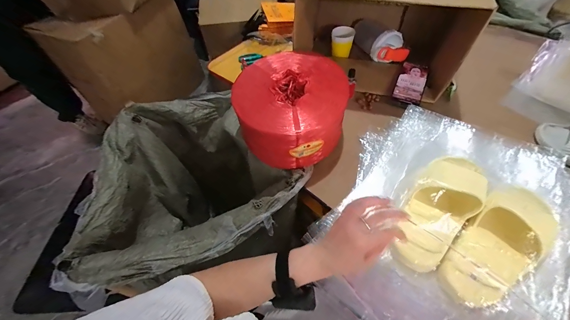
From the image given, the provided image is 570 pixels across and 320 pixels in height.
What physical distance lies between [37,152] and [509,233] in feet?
7.352

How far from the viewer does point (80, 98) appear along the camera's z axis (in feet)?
5.331

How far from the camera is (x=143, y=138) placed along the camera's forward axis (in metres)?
0.656

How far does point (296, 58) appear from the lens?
630mm

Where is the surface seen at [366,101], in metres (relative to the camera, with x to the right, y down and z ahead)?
(0.230, -0.165, 0.681)

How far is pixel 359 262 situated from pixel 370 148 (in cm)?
30.2

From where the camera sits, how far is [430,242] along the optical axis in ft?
1.266

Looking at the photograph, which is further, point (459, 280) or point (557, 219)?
point (557, 219)

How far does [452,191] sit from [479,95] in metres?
0.477

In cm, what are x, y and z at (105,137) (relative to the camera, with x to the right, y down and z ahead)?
(-48.3, -6.1, 65.3)

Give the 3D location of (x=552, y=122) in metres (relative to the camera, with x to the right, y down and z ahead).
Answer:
(0.657, -0.092, 0.596)

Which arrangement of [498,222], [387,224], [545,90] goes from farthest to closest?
[545,90] → [498,222] → [387,224]

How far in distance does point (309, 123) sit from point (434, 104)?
0.391m

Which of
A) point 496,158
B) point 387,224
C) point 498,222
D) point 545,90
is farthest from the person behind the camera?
point 545,90

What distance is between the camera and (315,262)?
0.378m

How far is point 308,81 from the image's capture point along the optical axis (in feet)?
1.825

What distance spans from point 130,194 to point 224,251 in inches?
11.64

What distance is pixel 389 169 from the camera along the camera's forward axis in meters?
0.508

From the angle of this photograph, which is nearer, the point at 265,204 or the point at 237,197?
the point at 265,204

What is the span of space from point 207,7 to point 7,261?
1.680 metres

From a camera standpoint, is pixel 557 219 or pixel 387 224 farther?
pixel 557 219

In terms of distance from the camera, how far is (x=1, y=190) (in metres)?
1.415

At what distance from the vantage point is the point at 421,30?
750 millimetres
